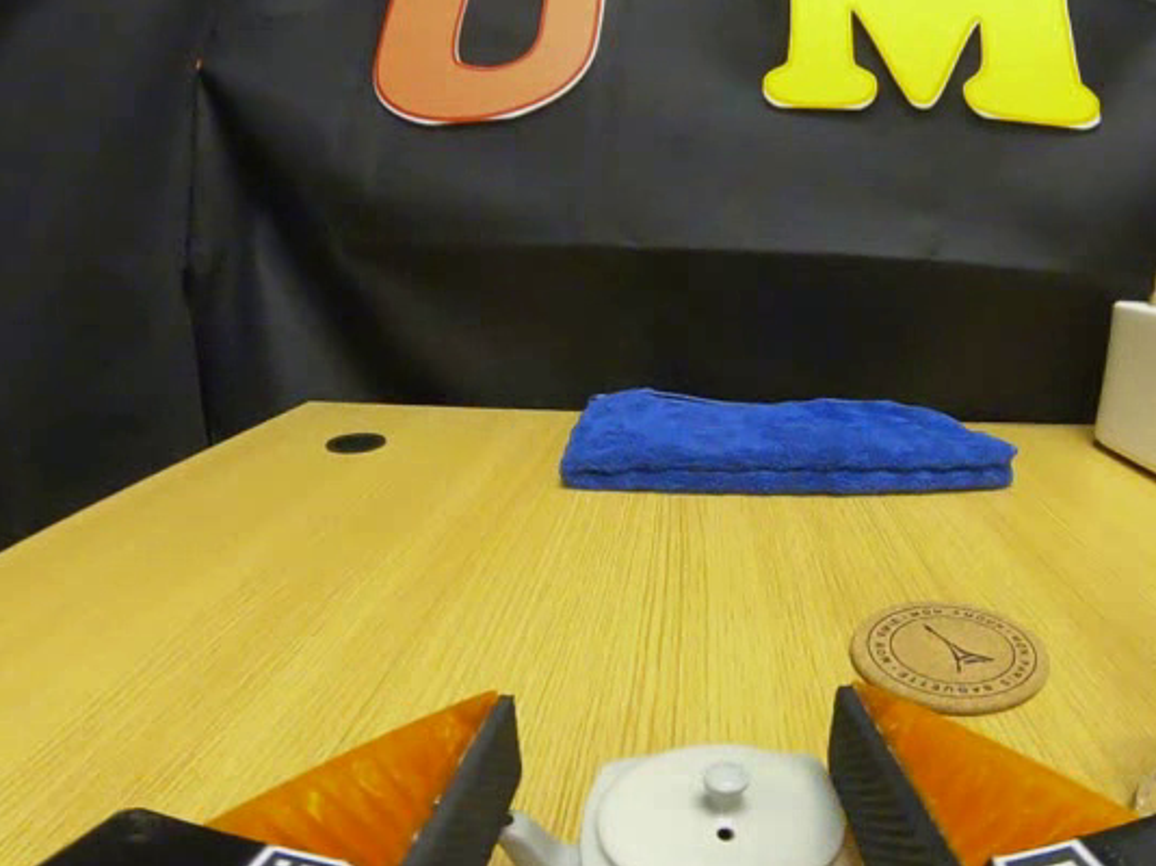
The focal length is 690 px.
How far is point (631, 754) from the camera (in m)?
0.216
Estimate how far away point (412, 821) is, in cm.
8.7
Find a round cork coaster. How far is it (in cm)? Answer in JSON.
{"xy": [953, 657], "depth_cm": 26.9}
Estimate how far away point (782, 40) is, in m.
0.582
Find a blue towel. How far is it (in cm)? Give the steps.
Pixel: (654, 440)
Edge pixels: (571, 438), (1014, 451)
Apparent size = sqrt((1014 - 571)^2 + (451 - 438)^2) = 443 px
True size: about 33.1 cm
Depth = focal length * true size / apparent size = 690 * 33.1 / 443 = 51.6 cm
